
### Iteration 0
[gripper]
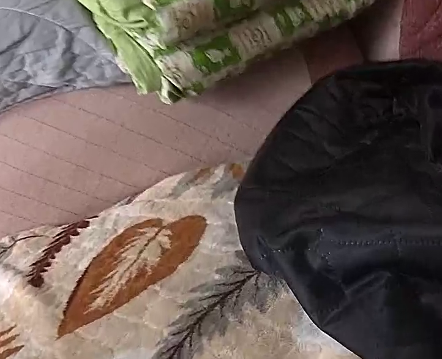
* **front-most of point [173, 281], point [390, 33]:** Point [173, 281].

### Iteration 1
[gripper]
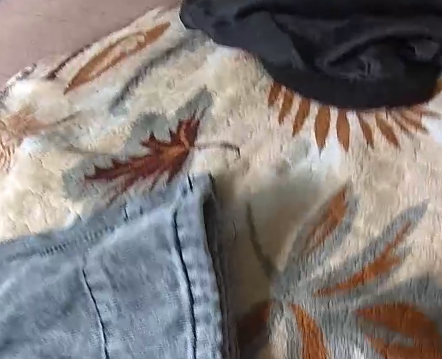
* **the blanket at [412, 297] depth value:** 16.0 cm.
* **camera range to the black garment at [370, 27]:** 28.1 cm.

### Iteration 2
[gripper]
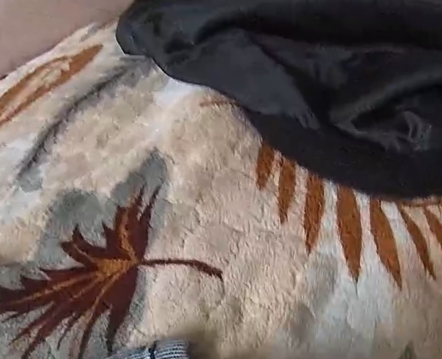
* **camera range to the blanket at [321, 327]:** 13.4 cm.

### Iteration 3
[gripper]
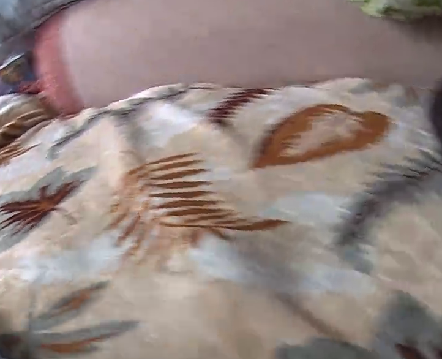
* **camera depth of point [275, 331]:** 21.4 cm.
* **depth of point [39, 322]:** 26.0 cm.
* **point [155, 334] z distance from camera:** 23.1 cm.

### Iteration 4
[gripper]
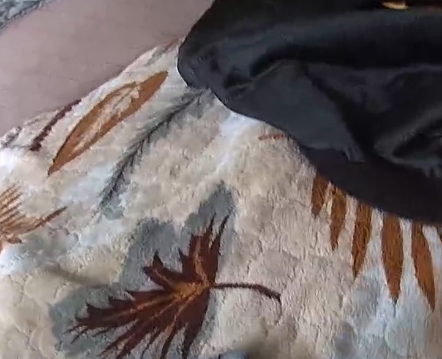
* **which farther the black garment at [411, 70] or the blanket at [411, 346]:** The black garment.

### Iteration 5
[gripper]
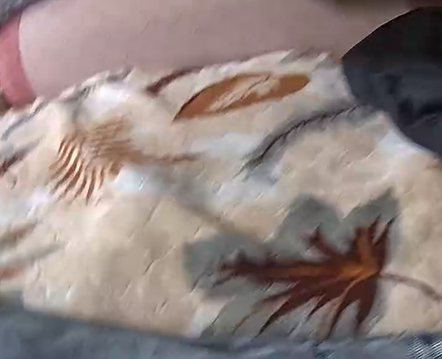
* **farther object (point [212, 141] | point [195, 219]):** Point [212, 141].
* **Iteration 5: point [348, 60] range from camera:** 37.9 cm.
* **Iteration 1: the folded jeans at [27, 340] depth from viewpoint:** 19.8 cm.
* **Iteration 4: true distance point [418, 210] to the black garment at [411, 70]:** 10.8 cm.
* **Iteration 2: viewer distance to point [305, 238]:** 16.6 cm.
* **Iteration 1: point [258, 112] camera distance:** 30.1 cm.
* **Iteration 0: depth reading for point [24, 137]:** 45.0 cm.
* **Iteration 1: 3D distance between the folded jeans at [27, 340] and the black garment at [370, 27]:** 34.4 cm.
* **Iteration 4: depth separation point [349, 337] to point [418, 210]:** 3.0 cm.
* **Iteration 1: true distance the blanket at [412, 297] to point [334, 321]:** 4.2 cm.
